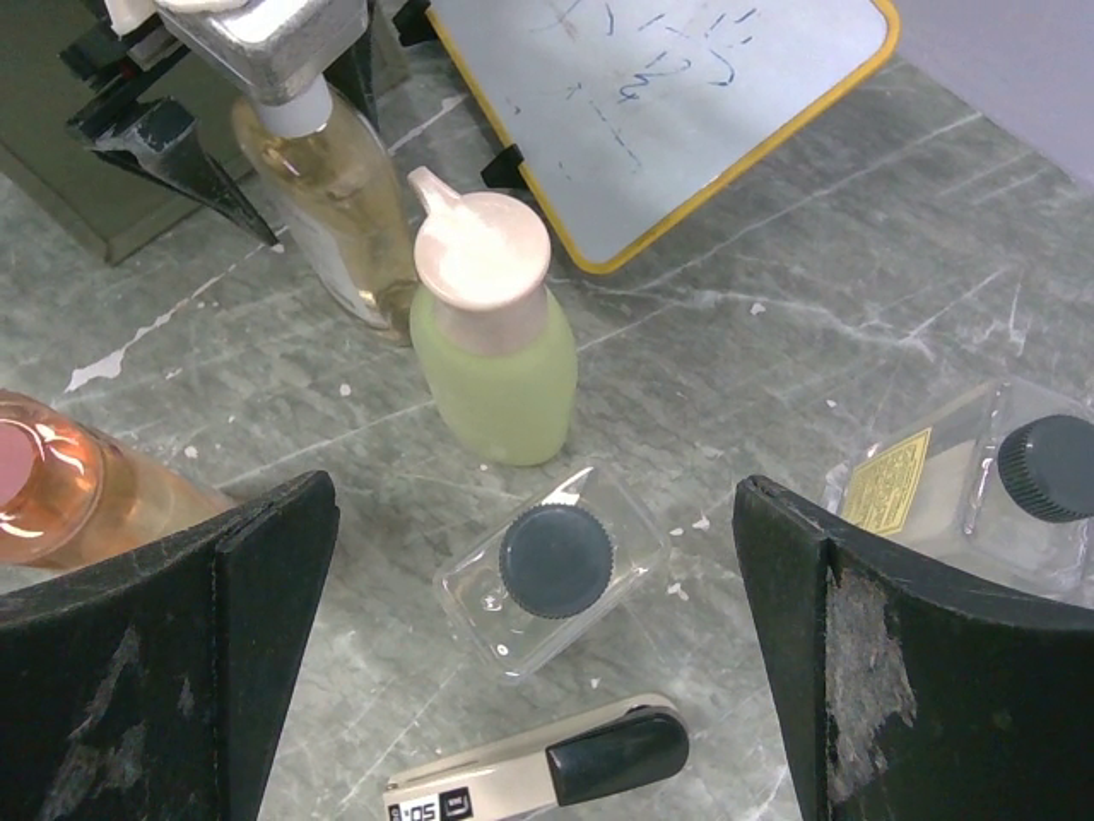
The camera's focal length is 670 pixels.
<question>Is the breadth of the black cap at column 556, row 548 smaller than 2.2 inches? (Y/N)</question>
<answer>Y</answer>
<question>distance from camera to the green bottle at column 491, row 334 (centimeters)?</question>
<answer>25.0 centimeters</answer>
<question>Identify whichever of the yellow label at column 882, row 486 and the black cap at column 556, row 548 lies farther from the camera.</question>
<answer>the yellow label</answer>
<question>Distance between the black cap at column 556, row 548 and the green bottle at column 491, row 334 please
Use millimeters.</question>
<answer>86 millimeters</answer>
